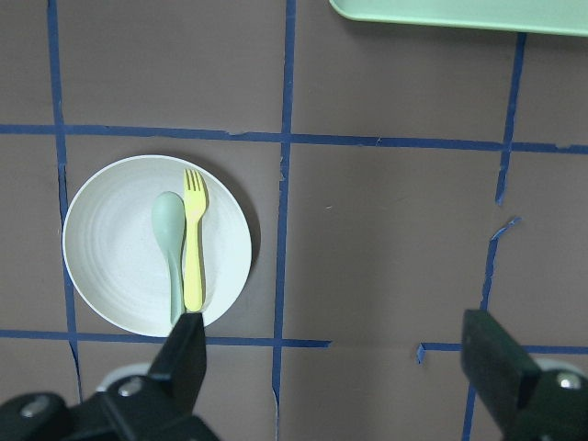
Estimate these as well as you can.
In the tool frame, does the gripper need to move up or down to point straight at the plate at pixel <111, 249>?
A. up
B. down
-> B.
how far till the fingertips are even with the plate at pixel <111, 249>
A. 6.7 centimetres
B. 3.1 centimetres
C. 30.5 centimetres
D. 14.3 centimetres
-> C.
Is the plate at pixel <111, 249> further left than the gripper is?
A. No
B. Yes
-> B.
